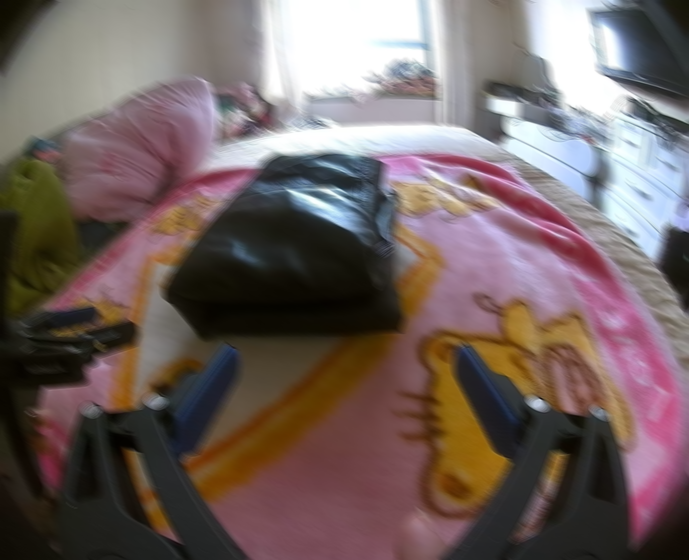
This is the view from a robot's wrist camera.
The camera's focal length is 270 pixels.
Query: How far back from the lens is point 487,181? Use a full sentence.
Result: The distance from the camera to point 487,181 is 17.9 in.
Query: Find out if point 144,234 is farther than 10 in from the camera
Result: yes
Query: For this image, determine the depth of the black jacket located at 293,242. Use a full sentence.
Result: The distance between the camera and the black jacket located at 293,242 comes out to 7.9 in.
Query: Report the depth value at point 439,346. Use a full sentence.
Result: Measured from the camera, point 439,346 is 8.2 in away.
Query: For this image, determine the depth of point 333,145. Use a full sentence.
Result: Seen from the camera, point 333,145 lies at a depth of 38.3 in.
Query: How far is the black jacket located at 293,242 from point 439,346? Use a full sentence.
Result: A string stretched from the black jacket located at 293,242 to point 439,346 would measure 5.8 in.
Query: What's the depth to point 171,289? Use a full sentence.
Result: Along the camera's viewing axis, point 171,289 is 8.2 in out.
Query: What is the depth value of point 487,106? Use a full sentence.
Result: The distance between the lens and point 487,106 is 76.9 in.
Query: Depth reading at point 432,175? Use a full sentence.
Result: Seen from the camera, point 432,175 lies at a depth of 21.3 in.
